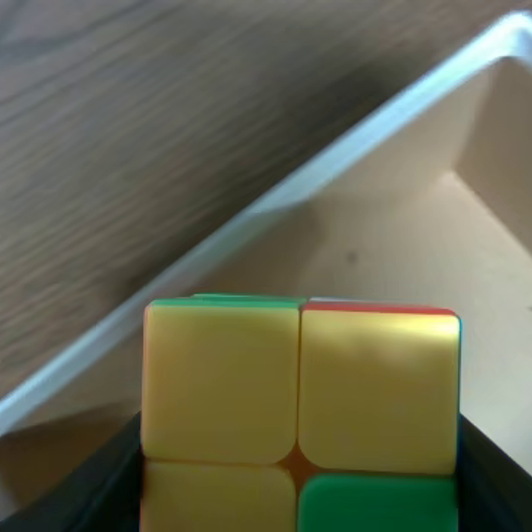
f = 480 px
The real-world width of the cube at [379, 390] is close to 1.0 inches.
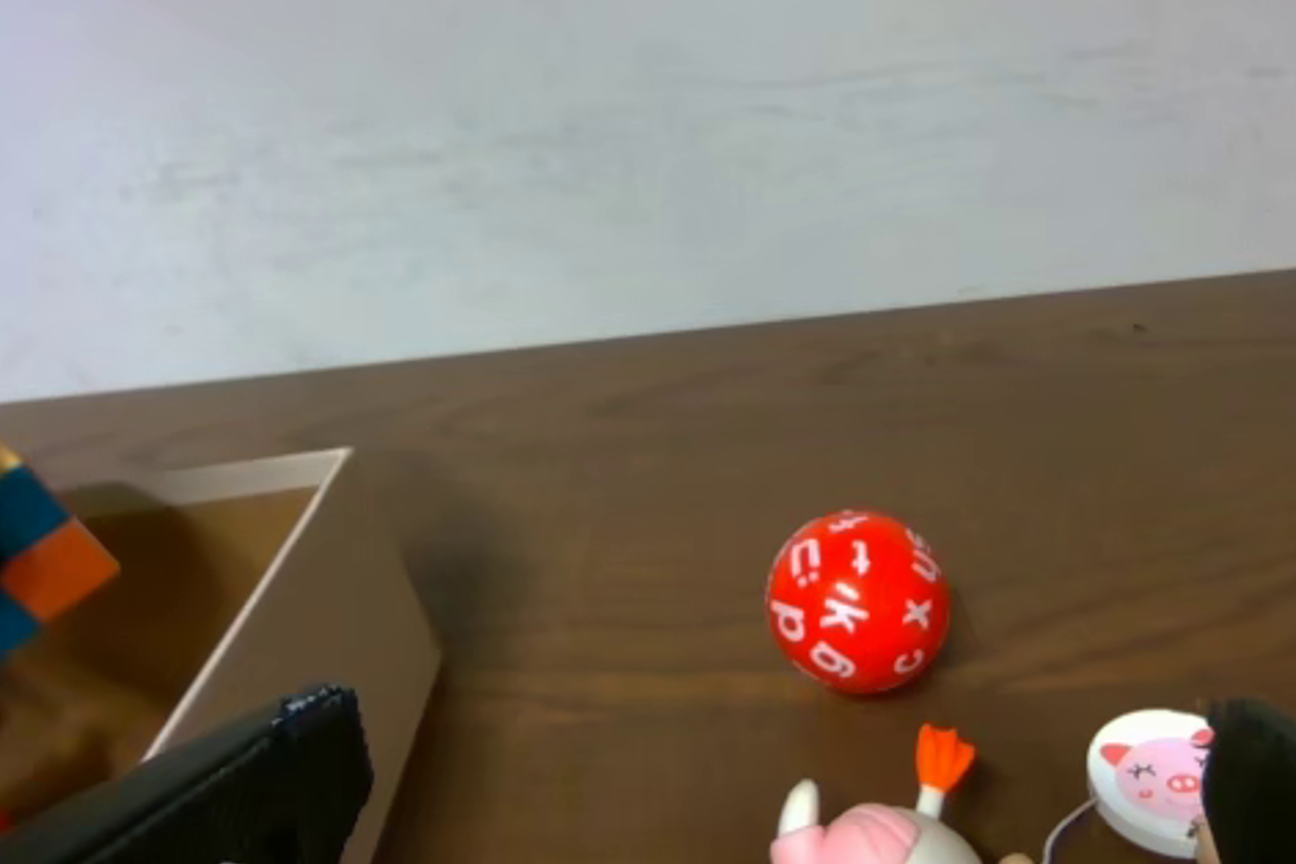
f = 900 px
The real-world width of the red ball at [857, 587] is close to 2.3 inches.
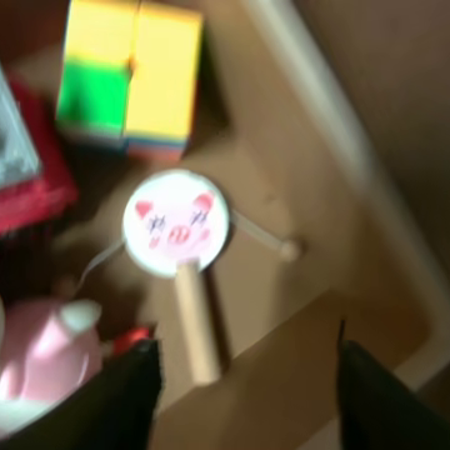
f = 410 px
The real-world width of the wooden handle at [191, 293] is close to 0.6 inches.
